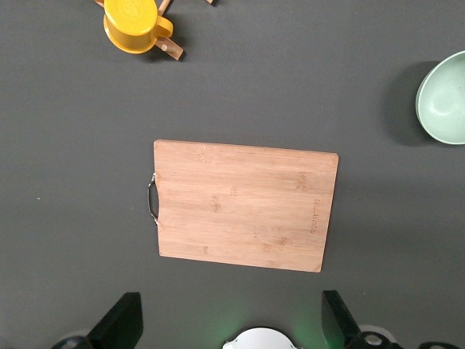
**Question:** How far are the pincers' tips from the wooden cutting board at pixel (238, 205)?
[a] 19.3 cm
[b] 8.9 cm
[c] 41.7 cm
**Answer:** [c]

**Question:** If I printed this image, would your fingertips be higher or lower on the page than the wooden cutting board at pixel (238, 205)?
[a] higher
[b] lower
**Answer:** [b]

